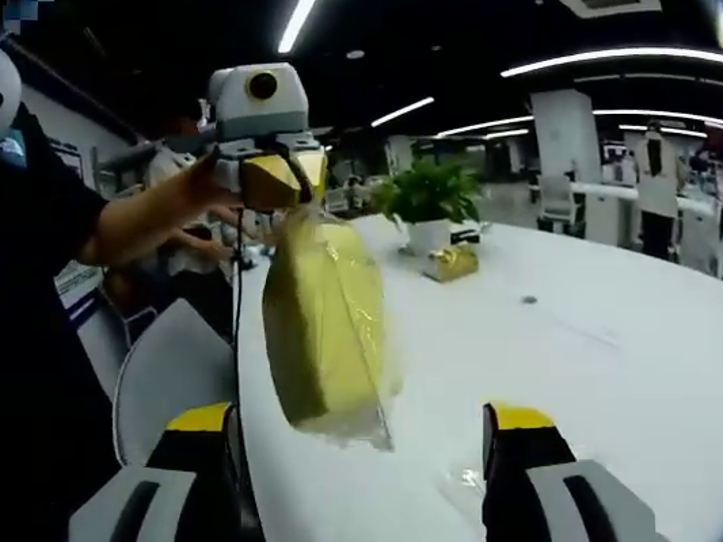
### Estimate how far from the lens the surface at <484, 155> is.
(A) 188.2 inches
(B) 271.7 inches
(A)

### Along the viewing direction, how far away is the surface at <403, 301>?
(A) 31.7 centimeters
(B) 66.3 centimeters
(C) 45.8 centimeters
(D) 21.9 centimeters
(B)

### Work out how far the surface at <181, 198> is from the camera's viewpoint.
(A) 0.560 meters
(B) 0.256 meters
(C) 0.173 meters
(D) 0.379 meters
(B)

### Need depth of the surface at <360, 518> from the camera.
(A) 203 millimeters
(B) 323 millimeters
(A)

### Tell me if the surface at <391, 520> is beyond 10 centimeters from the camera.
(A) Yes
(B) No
(A)

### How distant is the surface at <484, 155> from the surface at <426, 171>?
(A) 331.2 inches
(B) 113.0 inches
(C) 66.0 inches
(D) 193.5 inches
(D)

